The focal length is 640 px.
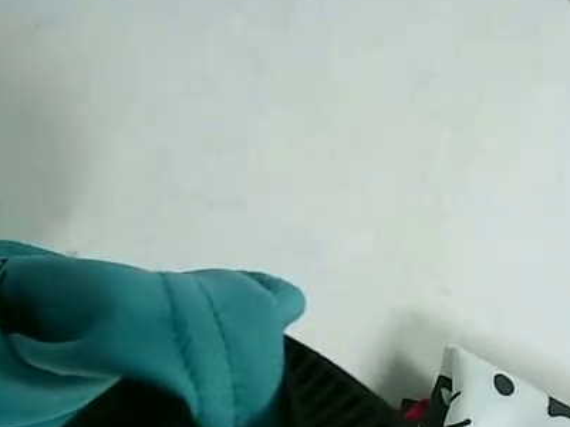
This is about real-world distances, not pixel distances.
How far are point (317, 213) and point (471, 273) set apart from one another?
0.269 feet

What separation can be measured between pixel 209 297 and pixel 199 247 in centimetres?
15.0

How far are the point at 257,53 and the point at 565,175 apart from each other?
0.17 metres

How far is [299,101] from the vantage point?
0.30m

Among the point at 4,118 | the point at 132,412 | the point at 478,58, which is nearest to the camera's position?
the point at 132,412

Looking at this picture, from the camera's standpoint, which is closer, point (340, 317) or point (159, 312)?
point (159, 312)

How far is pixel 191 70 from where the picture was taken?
0.29 metres

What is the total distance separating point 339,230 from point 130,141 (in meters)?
0.10

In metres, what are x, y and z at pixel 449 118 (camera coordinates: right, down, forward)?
(0.081, -0.047, 0.321)

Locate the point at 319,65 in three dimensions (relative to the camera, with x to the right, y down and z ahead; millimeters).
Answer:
(16, -69, 306)

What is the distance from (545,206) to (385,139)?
0.300 ft

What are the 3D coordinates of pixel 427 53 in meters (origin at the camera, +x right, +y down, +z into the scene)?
(0.070, -0.079, 0.324)

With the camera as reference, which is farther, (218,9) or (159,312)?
(218,9)

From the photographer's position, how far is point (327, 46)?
0.31m

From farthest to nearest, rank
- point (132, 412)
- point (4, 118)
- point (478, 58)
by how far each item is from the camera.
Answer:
point (478, 58)
point (4, 118)
point (132, 412)

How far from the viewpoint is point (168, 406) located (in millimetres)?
111

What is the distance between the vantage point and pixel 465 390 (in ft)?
0.83

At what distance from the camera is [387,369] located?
28.7 cm

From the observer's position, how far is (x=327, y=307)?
0.28m

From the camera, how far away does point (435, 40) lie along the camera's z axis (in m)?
0.33

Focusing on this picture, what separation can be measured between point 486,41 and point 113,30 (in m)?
0.18

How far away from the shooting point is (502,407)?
9.87 inches
